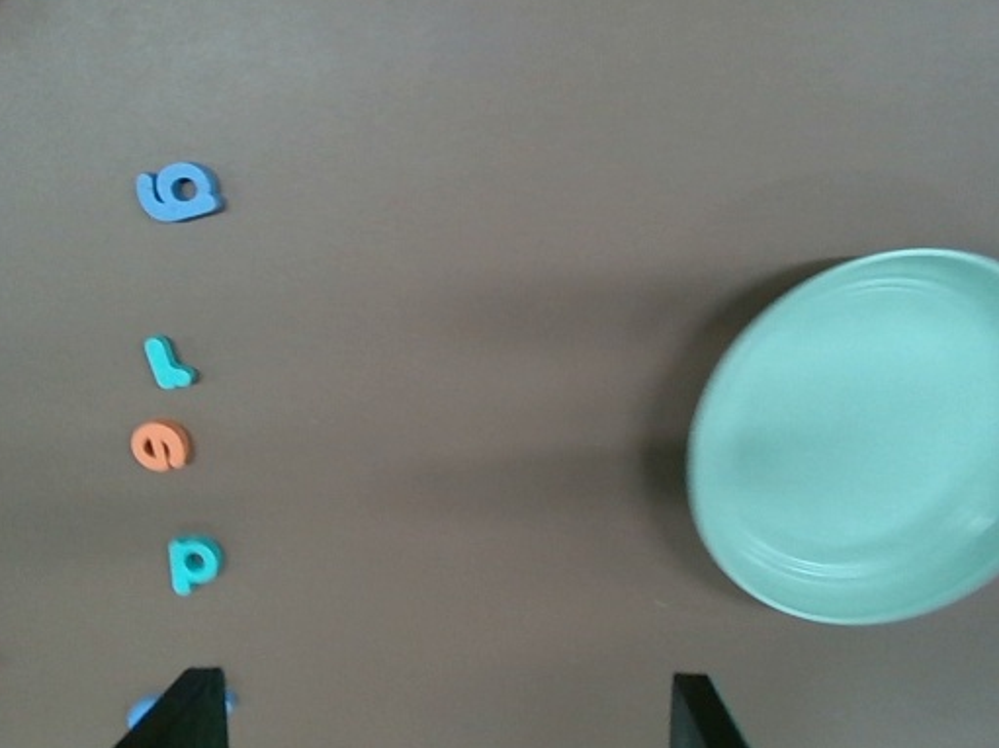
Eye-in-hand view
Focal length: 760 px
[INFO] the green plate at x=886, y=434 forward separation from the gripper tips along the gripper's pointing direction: 23cm
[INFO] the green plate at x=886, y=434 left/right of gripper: right
